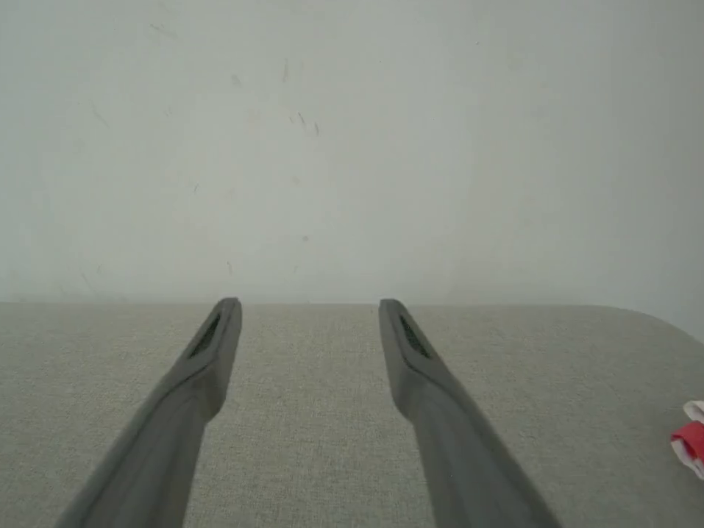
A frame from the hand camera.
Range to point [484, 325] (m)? 0.396 m.
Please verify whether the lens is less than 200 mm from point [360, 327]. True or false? False.
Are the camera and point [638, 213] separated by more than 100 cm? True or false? False.
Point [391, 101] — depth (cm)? 45.7 cm.
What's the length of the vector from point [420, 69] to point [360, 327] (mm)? 307 mm.
